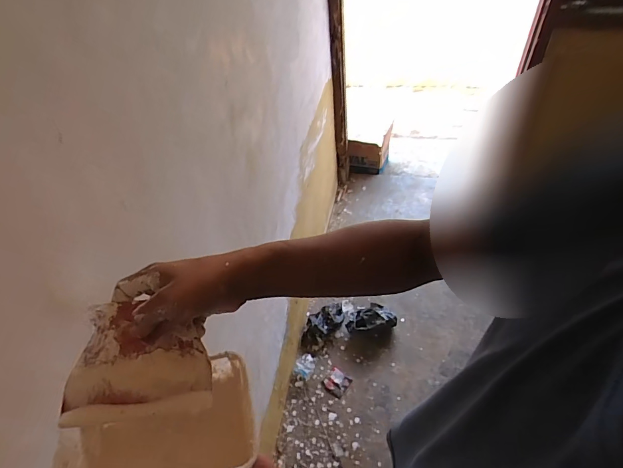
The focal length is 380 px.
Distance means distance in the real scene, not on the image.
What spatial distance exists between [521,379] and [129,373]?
1.054 ft

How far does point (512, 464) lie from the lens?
0.244 metres

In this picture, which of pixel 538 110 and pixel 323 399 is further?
pixel 538 110

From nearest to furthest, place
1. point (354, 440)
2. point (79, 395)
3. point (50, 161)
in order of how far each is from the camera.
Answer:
point (79, 395)
point (50, 161)
point (354, 440)

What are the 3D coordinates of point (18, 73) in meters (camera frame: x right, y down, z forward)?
(-0.262, -0.143, 0.336)

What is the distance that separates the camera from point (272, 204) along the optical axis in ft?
3.484

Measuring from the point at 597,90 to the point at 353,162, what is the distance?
44.34 inches

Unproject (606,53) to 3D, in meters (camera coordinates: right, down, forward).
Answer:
(1.123, -0.686, 1.429)

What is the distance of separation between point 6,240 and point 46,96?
0.140m

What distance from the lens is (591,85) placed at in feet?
4.873

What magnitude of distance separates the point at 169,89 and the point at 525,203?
5.590 feet

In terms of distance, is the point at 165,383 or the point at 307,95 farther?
the point at 307,95

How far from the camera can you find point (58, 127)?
0.372m

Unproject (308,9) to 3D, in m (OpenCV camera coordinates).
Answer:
(-0.010, -0.736, 1.234)

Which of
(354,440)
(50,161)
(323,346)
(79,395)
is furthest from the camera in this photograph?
(323,346)

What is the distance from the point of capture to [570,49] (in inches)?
55.77

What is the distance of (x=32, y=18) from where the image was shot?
1.141 ft

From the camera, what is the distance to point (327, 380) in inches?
57.09

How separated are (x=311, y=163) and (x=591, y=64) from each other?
1.142 meters

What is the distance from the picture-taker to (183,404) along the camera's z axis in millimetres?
331

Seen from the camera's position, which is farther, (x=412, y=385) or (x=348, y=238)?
(x=412, y=385)

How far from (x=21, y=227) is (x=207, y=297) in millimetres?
186

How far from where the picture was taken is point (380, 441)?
1.292 metres
